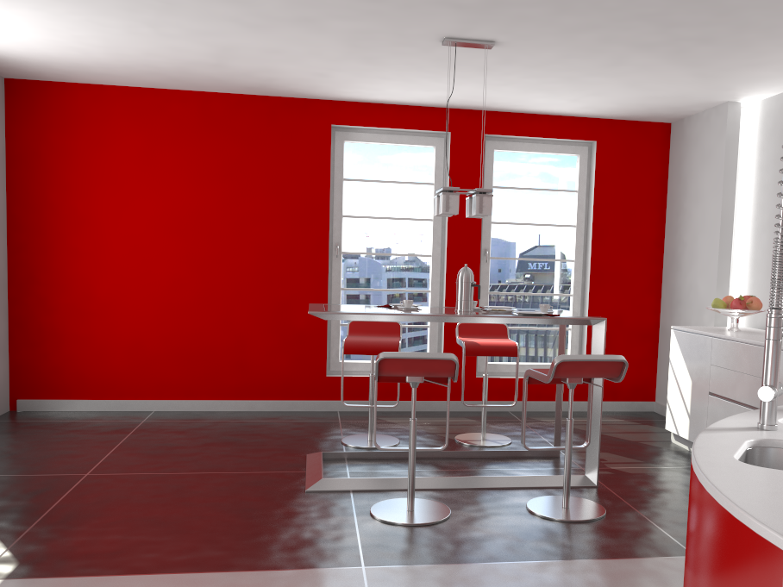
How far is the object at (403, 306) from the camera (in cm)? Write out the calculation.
Endpoints: (389, 306), (422, 306)
True size ≈ 21.2 cm
Size in pixels = 422 - 389 = 33 px
Focal length ≈ 760 px
Distance from the camera = focal length · true size / size in pixels = 760 · 21.2 / 33 = 488.2 cm
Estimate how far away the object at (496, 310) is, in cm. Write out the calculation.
Endpoints: (481, 309), (513, 310)
True size ≈ 19.9 cm
Size in pixels = √((513 - 481)² + (310 - 309)²) = 32 px
Distance from the camera = focal length · true size / size in pixels = 760 · 19.9 / 32 = 472.6 cm
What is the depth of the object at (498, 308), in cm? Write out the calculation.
Endpoints: (480, 308), (515, 308)
True size ≈ 22.5 cm
Size in pixels = 515 - 480 = 35 px
Distance from the camera = focal length · true size / size in pixels = 760 · 22.5 / 35 = 488.6 cm
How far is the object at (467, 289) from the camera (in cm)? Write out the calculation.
Endpoints: (467, 264), (465, 314)
True size ≈ 30.5 cm
Size in pixels = √((467 - 465)² + (314 - 264)²) = 50 px
Distance from the camera = focal length · true size / size in pixels = 760 · 30.5 / 50 = 463.6 cm
